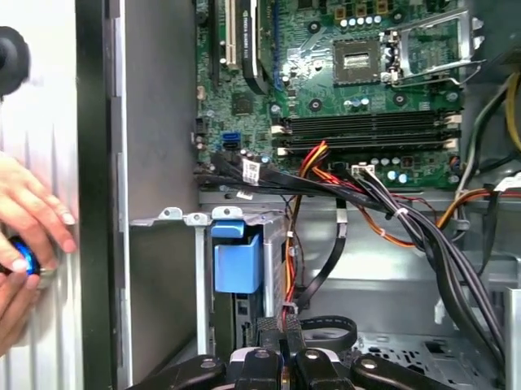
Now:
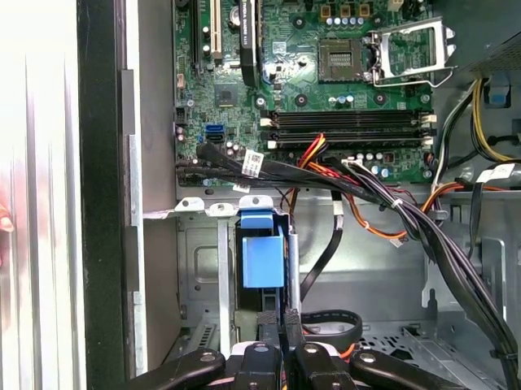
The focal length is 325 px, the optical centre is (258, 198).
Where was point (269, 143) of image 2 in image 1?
[279, 150]
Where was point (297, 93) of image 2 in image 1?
[311, 98]
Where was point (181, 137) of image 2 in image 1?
[200, 146]
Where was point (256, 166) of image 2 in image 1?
[255, 175]
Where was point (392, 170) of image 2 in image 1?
[413, 175]
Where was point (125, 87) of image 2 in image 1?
[114, 112]
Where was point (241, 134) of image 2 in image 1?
[256, 141]
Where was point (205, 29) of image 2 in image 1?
[222, 43]
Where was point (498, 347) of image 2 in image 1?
[498, 377]
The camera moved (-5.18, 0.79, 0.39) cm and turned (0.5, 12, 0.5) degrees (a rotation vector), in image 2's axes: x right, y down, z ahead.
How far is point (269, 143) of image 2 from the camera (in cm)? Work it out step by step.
In image 1: (279, 150)
Lens distortion: small
Corrected for the turn = (279, 150) rotated by (-0.5, -12, -0.5) degrees = (210, 153)
Disparity in x = 210 - 269 = -59 px
Pixels from centre = 210 - 258 = -48 px
Depth = (focal length × move right - pixels from centre × move ahead) / disparity = (325 × (-5.18) - (-48) × 0.39) / (-59) = (-1683.5 - (-18.72)) / (-59) = -1664.78 / (-59) = 28.2 cm
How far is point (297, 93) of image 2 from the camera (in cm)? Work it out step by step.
In image 1: (311, 98)
Lens distortion: small
Corrected for the turn = (311, 98) rotated by (-0.5, -12, -0.5) degrees = (242, 102)
Disparity in x = 242 - 297 = -55 px
Pixels from centre = 242 - 258 = -16 px
Depth = (focal length × move right - pixels from centre × move ahead) / disparity = (325 × (-5.18) - (-16) × 0.39) / (-55) = (-1683.5 - (-6.24)) / (-55) = -1677.26 / (-55) = 30.5 cm
